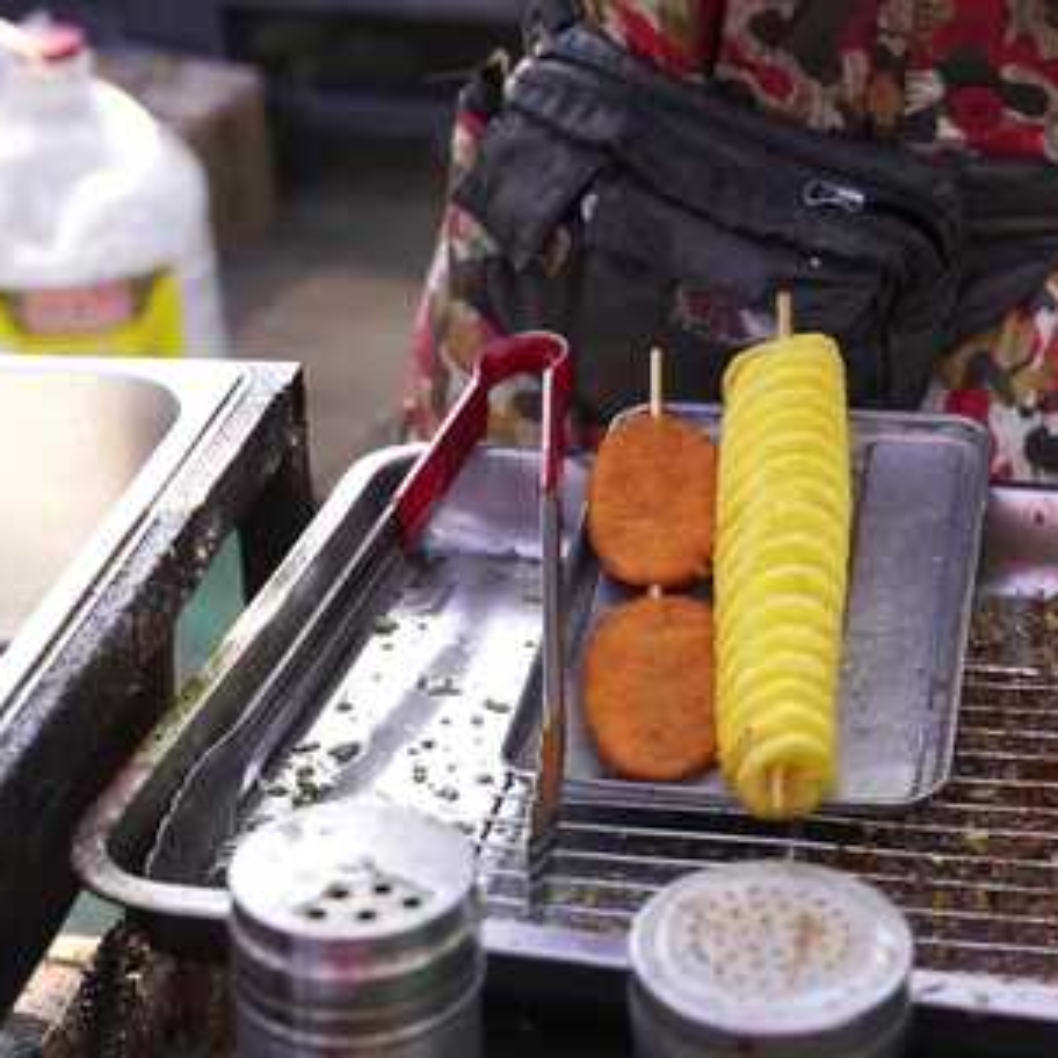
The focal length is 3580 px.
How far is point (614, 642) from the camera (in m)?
1.390
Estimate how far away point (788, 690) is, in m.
1.312
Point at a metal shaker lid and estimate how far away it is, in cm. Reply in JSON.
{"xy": [774, 955], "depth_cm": 109.3}
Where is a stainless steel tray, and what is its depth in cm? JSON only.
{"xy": [878, 617], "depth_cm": 142.4}
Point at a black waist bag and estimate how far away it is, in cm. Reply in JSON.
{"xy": [701, 231], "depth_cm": 167.0}
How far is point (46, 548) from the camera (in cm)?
158.8
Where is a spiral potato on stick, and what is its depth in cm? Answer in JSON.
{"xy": [781, 572], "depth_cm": 137.2}
